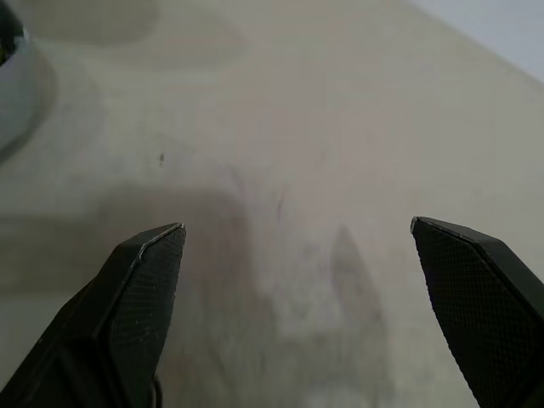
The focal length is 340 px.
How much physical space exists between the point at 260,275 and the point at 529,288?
0.07 meters

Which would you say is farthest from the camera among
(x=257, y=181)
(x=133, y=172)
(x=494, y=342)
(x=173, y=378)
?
(x=257, y=181)

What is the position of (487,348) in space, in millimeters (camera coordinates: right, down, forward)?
(46, 30, 69)

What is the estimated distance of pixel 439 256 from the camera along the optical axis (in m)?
0.09

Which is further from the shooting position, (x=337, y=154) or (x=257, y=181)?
(x=337, y=154)

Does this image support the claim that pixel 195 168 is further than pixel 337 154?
No

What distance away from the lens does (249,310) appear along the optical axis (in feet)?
0.35

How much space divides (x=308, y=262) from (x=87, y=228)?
76mm

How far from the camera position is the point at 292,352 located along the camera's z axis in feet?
0.34

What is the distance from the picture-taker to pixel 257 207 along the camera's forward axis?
134mm

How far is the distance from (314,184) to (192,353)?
91 mm

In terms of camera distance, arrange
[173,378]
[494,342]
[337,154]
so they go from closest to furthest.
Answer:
1. [494,342]
2. [173,378]
3. [337,154]

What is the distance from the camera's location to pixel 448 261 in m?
0.08

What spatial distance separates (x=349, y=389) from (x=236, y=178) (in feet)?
0.28

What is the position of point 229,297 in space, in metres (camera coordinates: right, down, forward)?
(-0.012, 0.030, 0.107)

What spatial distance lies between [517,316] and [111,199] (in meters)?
0.11

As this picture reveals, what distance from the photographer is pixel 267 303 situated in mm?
111

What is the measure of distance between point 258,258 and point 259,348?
0.03 metres

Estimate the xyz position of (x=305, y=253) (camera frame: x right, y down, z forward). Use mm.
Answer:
(15, 19, 129)

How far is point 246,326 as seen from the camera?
0.10 metres

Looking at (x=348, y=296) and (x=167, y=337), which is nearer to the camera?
(x=167, y=337)

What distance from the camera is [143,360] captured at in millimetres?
70

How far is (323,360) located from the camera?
0.11 metres
